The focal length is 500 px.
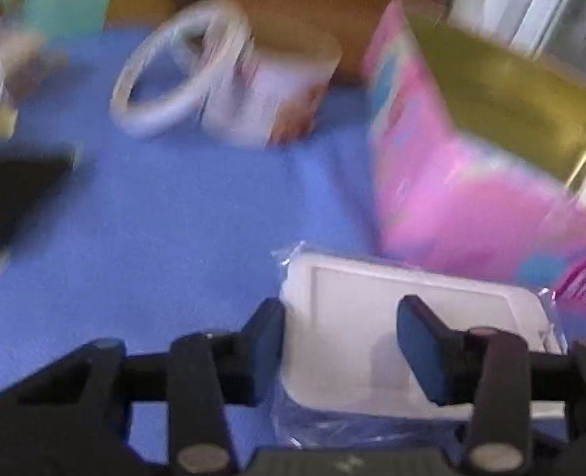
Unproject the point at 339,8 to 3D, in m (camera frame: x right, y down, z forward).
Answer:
(0.049, -0.257, 0.516)

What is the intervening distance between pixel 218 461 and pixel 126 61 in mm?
330

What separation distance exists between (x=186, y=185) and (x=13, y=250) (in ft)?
0.308

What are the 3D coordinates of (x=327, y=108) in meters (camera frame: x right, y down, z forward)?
(0.025, -0.095, 0.355)

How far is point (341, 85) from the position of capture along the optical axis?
399 mm

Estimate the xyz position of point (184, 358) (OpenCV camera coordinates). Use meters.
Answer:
(-0.021, 0.023, 0.092)

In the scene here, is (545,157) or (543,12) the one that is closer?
(545,157)

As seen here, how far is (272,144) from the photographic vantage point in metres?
0.293

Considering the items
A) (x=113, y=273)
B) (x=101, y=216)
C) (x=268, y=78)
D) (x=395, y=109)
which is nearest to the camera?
(x=113, y=273)

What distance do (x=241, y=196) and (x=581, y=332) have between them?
204 millimetres

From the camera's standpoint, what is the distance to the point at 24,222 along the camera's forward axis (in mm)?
192

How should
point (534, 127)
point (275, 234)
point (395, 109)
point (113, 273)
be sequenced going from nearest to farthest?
point (113, 273)
point (275, 234)
point (395, 109)
point (534, 127)

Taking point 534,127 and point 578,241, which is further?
point 534,127

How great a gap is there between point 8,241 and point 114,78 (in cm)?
16.6

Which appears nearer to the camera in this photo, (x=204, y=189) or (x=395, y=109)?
(x=204, y=189)

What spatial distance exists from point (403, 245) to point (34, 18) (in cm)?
33.1

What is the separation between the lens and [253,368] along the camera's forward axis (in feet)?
0.328

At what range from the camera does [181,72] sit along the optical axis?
1.115ft

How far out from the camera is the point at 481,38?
444 mm

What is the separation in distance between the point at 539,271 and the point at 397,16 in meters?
0.239

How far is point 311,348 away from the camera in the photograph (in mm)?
137

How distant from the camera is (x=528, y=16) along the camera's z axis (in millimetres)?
631

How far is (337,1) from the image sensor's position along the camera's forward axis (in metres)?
0.508
